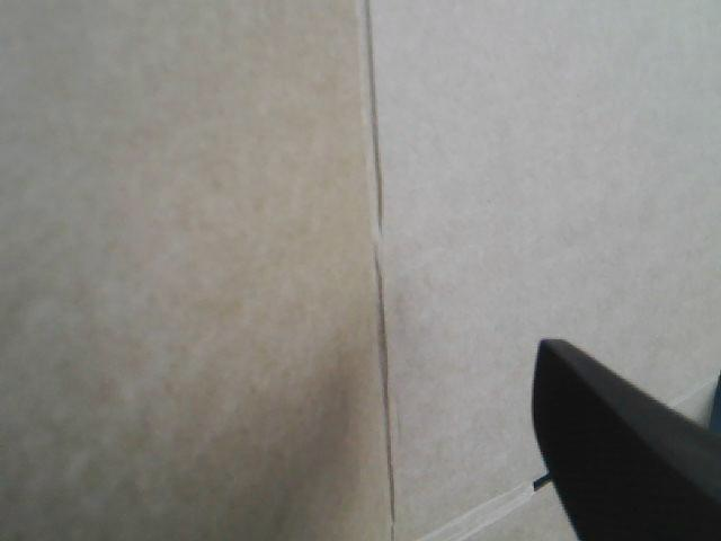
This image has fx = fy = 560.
Question: In this image, is pixel (500, 171) over 0.067 m away from the camera? Return a boolean.
Answer: true

Question: How far away does the board at (541, 170) sit from the point where this was shot, in m? Digits only.
Answer: 0.167

Question: Please determine how far apart pixel (263, 175) and the board at (541, 170) are. In m, please. Digits only.
Answer: 0.088

Question: What is the depth value of pixel (36, 213), in m? Digits only.
Answer: 0.102

Question: Who is nearer to the camera, pixel (263, 175) or pixel (398, 278)?
Answer: pixel (263, 175)

Question: I'm trying to tell which is farther from the camera, pixel (195, 331) or pixel (528, 131).
Answer: pixel (528, 131)

